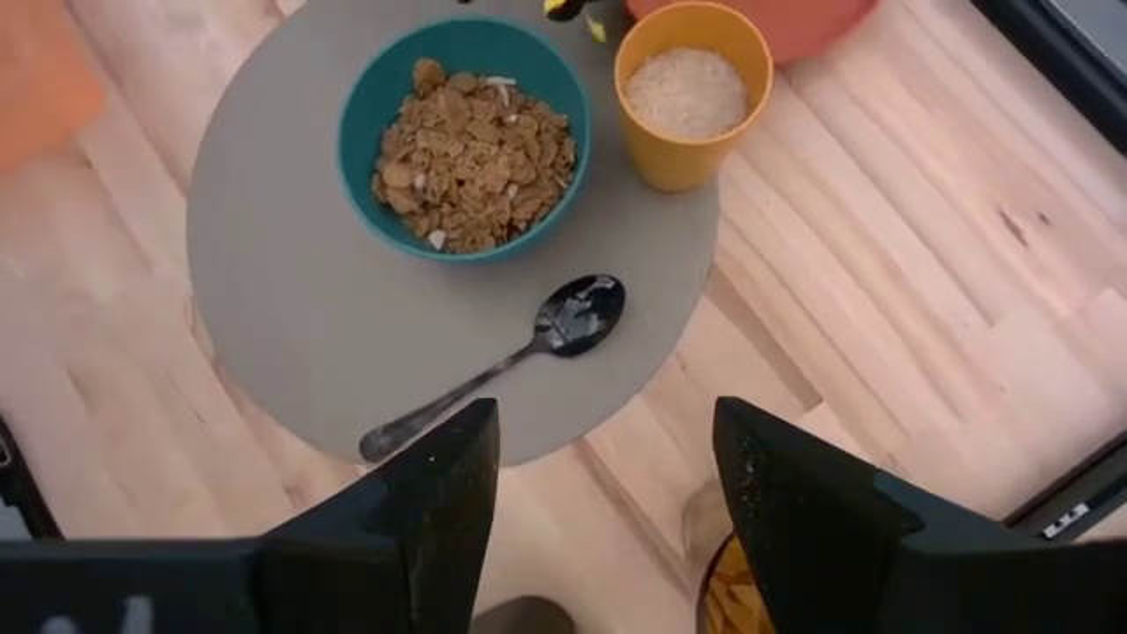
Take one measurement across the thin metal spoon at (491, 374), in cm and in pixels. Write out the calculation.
True size: about 20.6 cm
Edges: (364, 459), (623, 286)
Size in the image = sqrt((623 - 364)^2 + (459 - 286)^2) = 311 px
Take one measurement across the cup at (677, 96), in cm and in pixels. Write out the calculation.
True size: about 7.9 cm
Edges: (621, 109), (772, 75)
Size in the image = sqrt((772 - 621)^2 + (109 - 75)^2) = 155 px
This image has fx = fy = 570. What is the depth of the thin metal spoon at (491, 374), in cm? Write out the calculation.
Depth = focal length * true size / size in the image = 570 * 20.6 / 311 = 37.8 cm
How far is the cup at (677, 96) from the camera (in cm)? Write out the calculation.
Depth = focal length * true size / size in the image = 570 * 7.9 / 155 = 29.1 cm
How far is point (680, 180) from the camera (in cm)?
35.5
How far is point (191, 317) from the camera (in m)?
0.406
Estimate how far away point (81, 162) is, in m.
0.432
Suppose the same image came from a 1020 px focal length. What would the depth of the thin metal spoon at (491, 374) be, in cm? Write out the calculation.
Depth = focal length * true size / size in the image = 1020 * 20.6 / 311 = 67.6 cm
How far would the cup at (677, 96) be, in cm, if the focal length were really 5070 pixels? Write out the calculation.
Depth = focal length * true size / size in the image = 5070 * 7.9 / 155 = 258.4 cm
